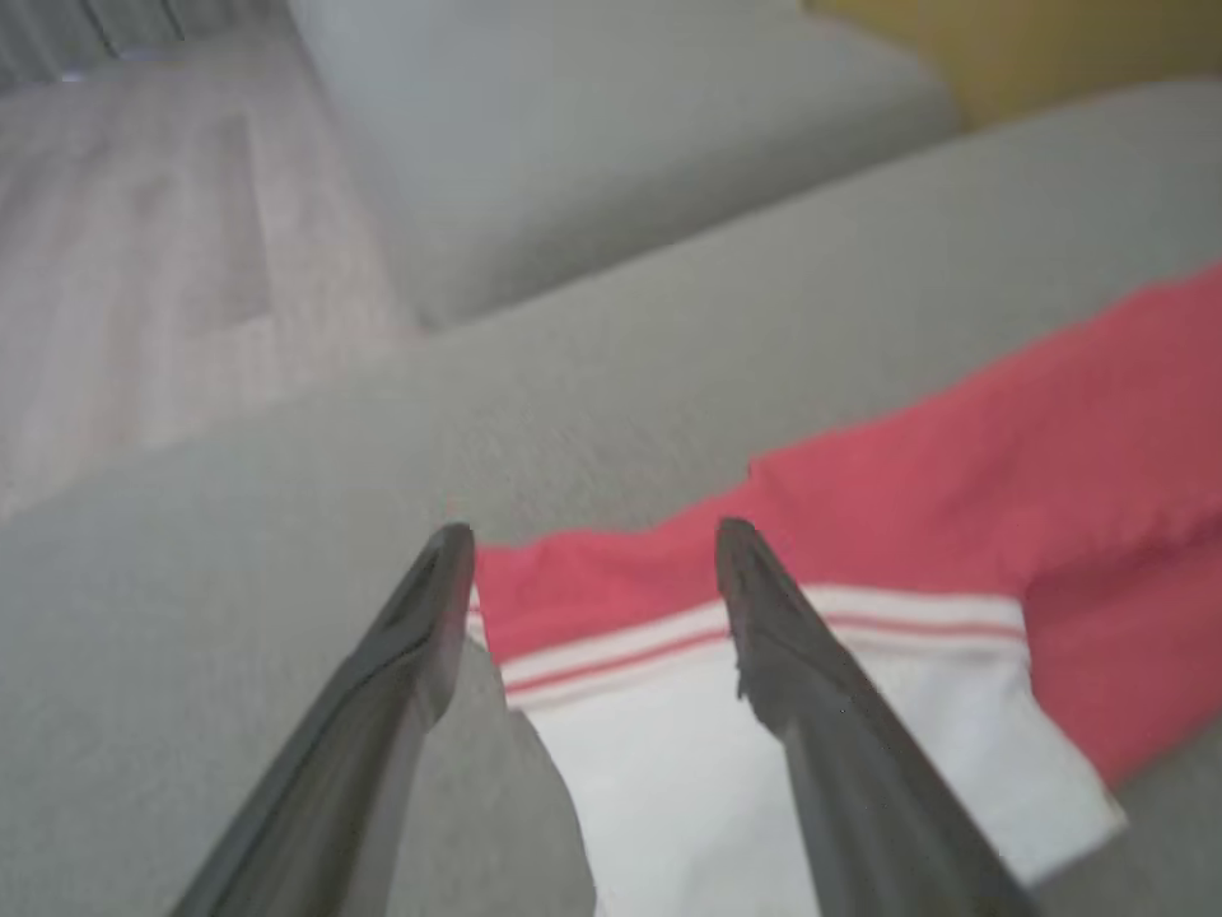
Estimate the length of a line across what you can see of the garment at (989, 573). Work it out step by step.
True size ≈ 14.7 cm
Edges: (923, 403), (1096, 844)
Size in pixels = √((1096 − 923)² + (844 − 403)²) = 474 px
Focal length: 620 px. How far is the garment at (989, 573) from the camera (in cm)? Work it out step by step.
Depth = focal length × true size ÷ size in pixels = 620 × 14.7 ÷ 474 = 19.2 cm
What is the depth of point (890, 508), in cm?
21.1
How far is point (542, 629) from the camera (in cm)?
21.1
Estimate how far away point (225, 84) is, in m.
2.079
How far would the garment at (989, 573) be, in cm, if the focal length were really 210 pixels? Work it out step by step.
Depth = focal length × true size ÷ size in pixels = 210 × 14.7 ÷ 474 = 6.5 cm
